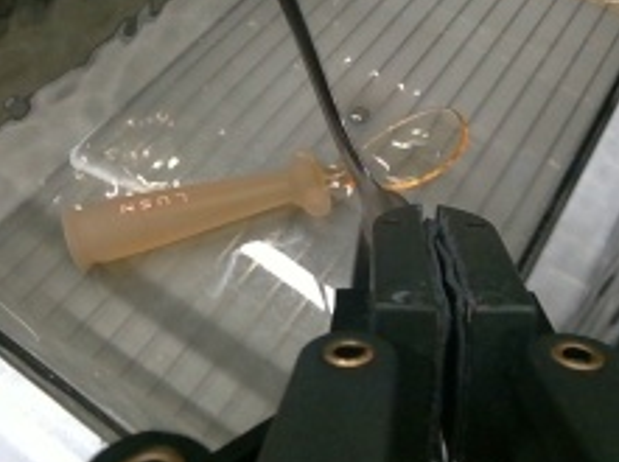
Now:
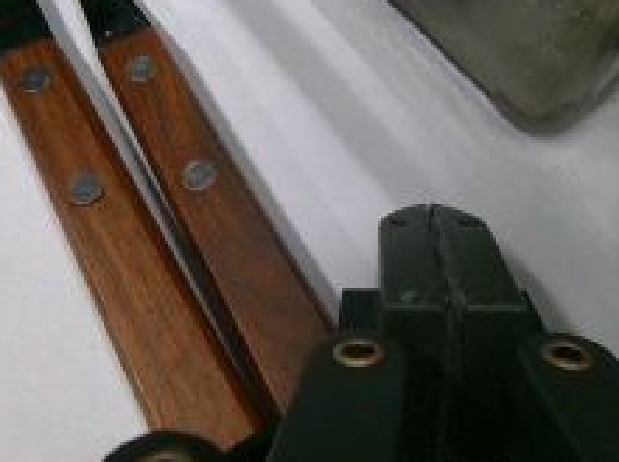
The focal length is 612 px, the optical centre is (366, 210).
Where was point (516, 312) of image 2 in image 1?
on the gripper
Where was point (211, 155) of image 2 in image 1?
out of view
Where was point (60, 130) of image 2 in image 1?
out of view
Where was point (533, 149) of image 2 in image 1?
out of view
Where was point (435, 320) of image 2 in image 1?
on the gripper
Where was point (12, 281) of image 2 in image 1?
out of view
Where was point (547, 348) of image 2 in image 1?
on the gripper
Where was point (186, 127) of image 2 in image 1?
out of view
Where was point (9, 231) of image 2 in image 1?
out of view
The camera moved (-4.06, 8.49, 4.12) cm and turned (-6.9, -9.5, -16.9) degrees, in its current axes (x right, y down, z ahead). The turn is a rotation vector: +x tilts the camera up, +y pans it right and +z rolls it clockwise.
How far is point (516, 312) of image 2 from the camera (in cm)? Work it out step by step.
Same point in image 1: it moves with the camera, so can't triangulate
Estimated depth ≈ 7.3 cm
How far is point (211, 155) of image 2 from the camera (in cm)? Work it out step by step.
Same point in image 1: out of view, so can't triangulate
Estimated depth ≈ 11.0 cm
